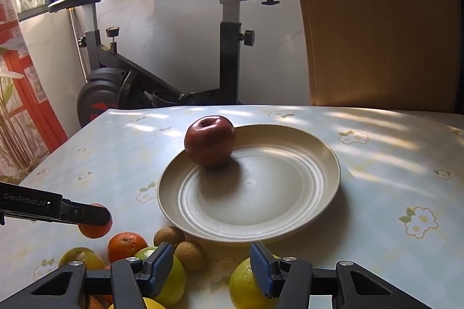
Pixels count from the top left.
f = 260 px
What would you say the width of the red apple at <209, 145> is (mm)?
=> 60 millimetres
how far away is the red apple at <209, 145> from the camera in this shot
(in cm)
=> 29.1 centimetres
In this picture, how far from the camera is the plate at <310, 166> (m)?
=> 0.283 metres
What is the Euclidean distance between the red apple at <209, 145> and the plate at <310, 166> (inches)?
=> 4.7 inches
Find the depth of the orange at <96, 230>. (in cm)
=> 23.5 centimetres
